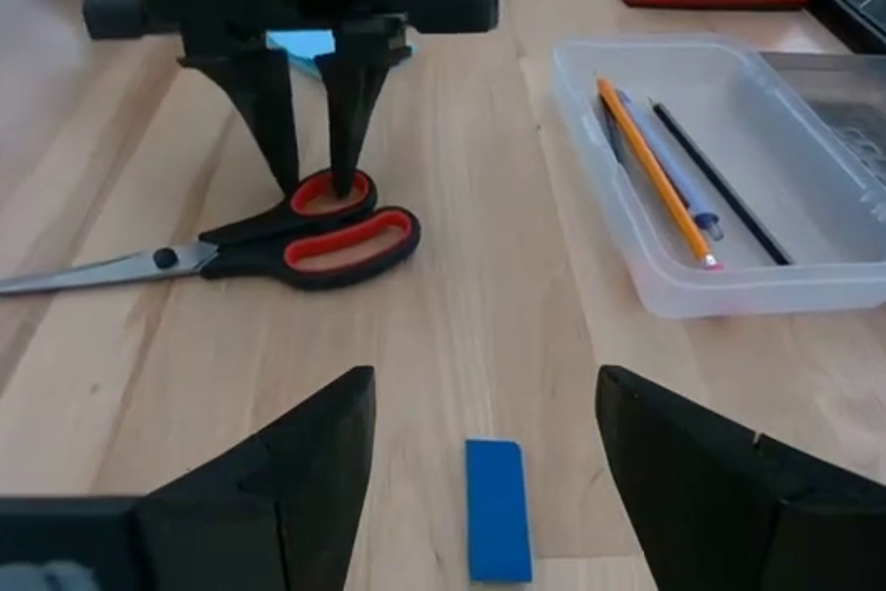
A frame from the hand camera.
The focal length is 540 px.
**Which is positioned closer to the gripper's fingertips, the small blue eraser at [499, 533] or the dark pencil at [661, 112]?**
The small blue eraser

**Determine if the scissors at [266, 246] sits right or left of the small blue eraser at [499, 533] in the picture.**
Left

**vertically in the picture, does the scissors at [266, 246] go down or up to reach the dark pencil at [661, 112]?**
Up

